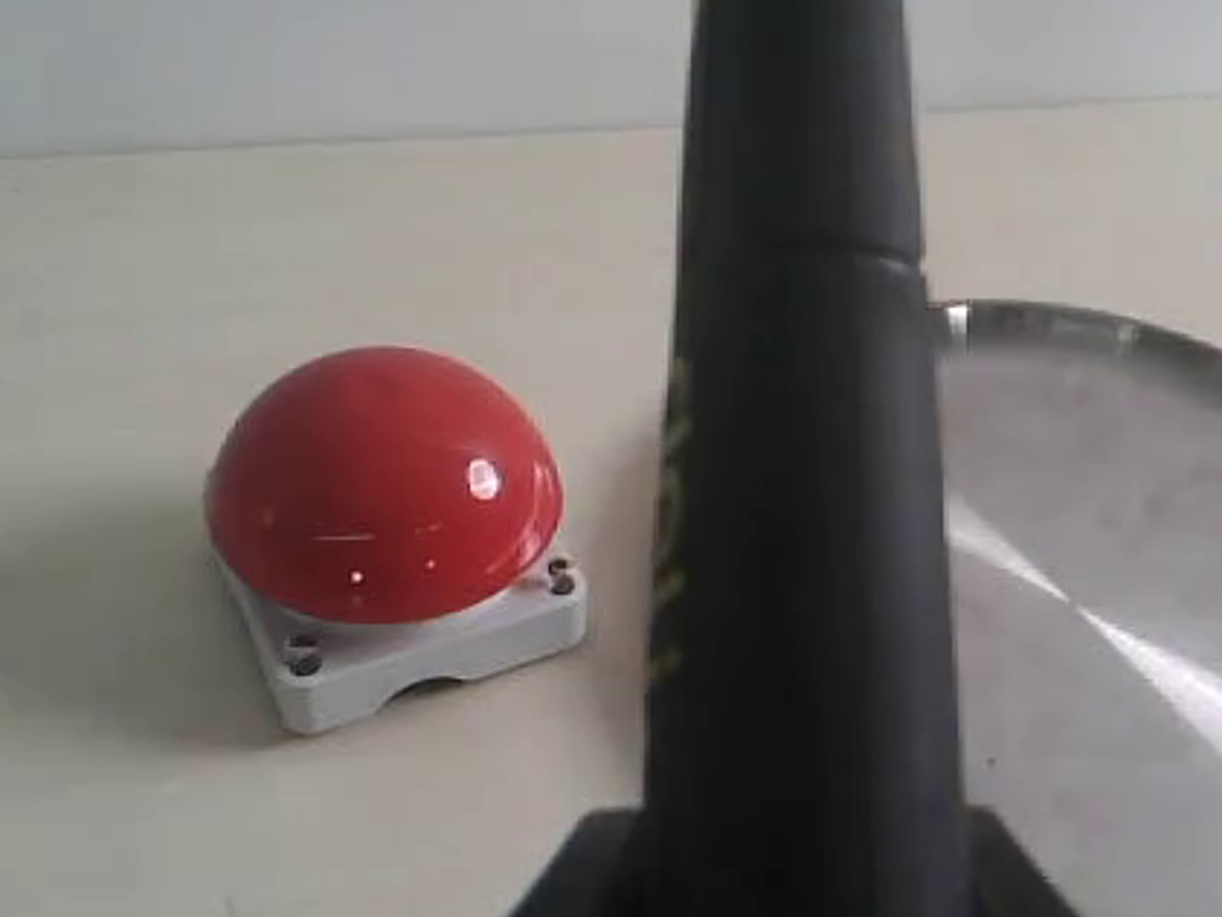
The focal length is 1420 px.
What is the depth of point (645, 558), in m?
0.456
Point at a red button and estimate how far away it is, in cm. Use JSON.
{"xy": [384, 488], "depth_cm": 37.4}
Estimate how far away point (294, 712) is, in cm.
38.1
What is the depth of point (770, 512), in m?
0.099
